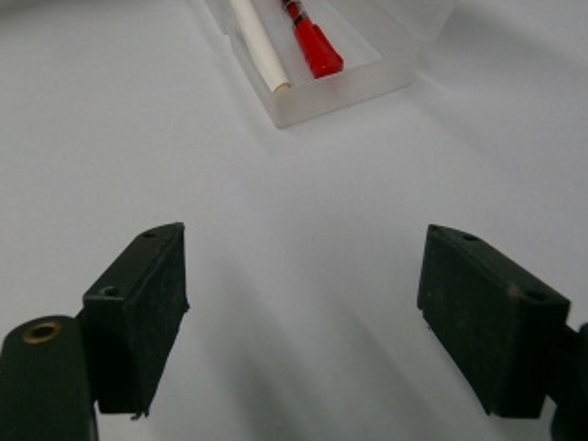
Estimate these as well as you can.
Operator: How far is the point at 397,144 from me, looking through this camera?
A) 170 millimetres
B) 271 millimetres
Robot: A) 170 millimetres
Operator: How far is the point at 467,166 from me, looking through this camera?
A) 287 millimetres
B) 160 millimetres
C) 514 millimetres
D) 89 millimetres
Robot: B) 160 millimetres
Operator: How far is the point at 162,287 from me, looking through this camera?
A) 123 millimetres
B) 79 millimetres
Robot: B) 79 millimetres
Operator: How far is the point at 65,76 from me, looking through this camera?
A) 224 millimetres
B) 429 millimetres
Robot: A) 224 millimetres
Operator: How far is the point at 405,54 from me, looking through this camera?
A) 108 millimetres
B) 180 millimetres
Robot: B) 180 millimetres
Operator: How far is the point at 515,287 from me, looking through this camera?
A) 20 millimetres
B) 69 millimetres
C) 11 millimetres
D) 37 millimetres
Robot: B) 69 millimetres
